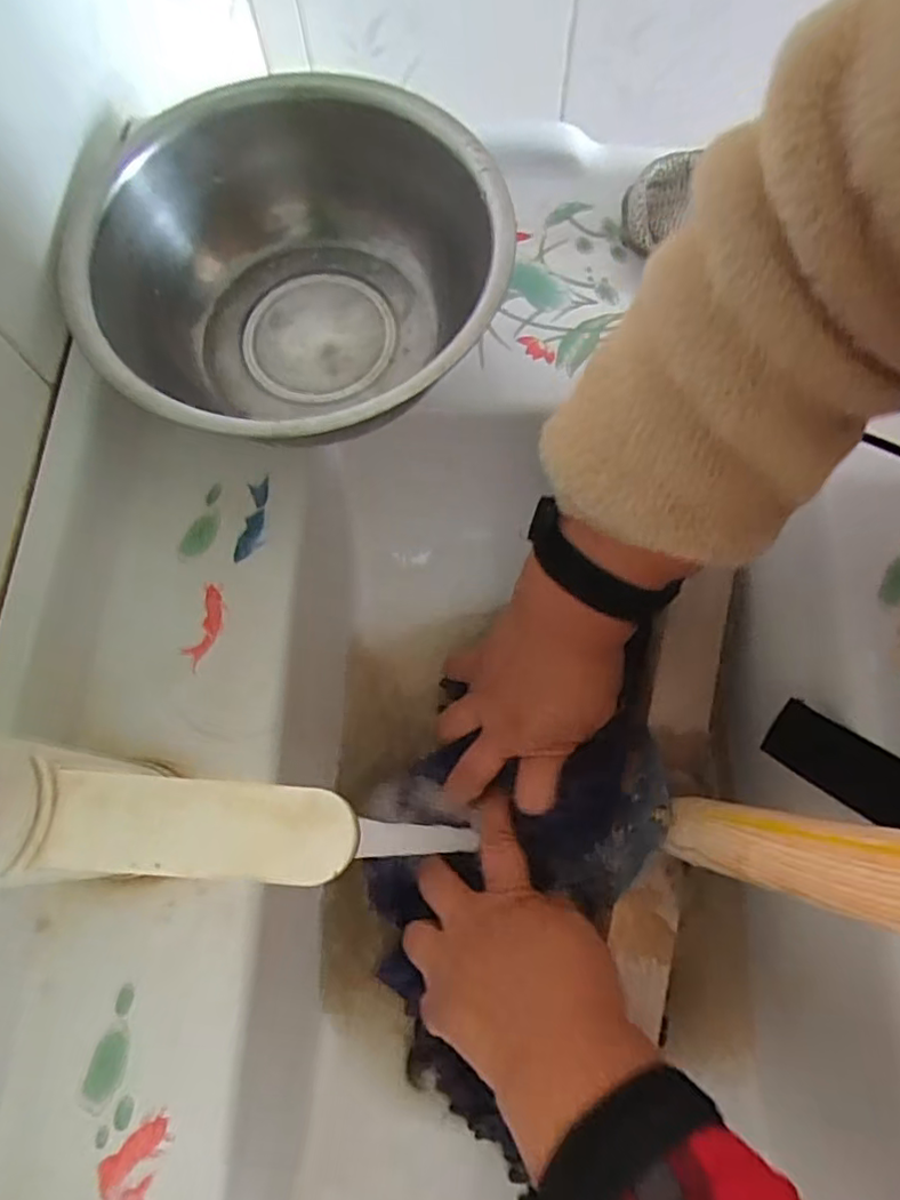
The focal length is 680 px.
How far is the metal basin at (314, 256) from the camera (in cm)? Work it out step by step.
Edges: (57, 256), (515, 256)
Actual span ≈ 24.3 cm
Span in pixels = 515 - 57 = 458 px
Depth = focal length · actual span / span in pixels = 680 · 24.3 / 458 = 36.1 cm
